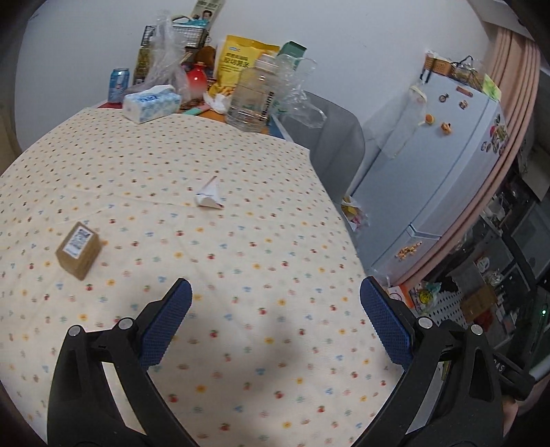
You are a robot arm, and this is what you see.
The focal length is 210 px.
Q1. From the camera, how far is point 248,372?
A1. 14.8 cm

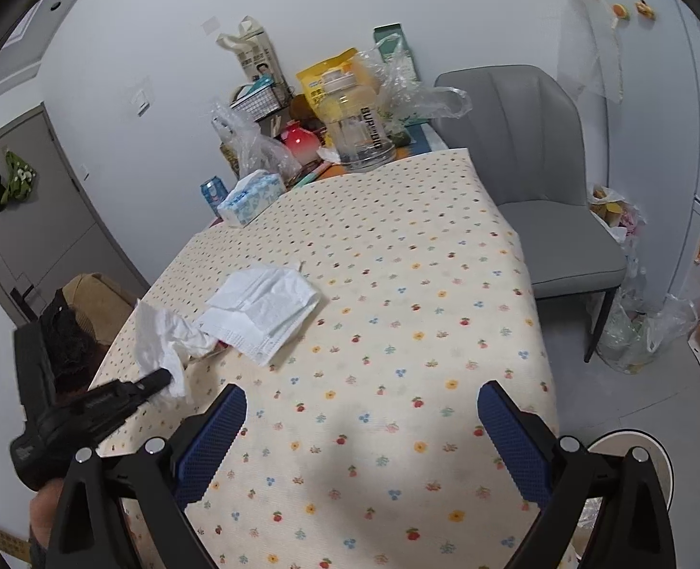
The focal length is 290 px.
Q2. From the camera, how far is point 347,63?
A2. 60.5 cm

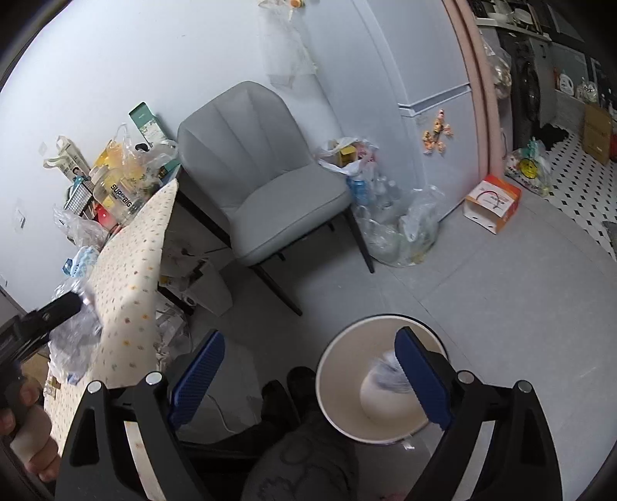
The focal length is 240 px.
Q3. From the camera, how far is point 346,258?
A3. 111.3 cm

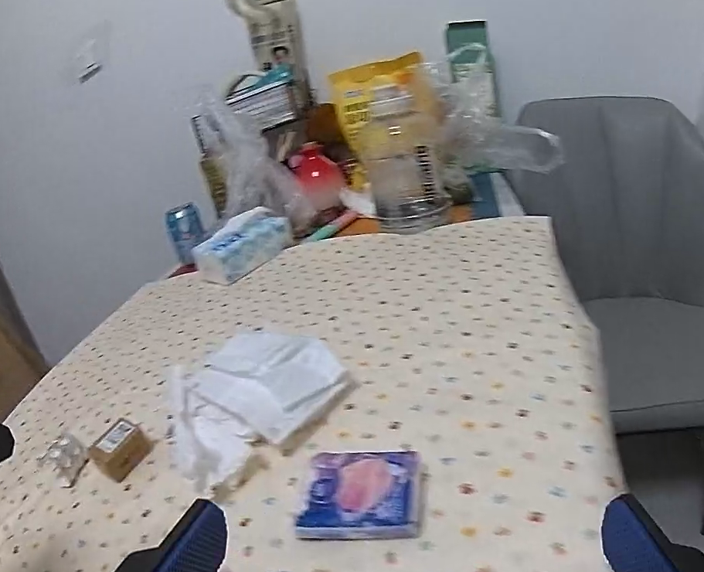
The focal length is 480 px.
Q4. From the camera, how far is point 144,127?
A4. 125.1 cm

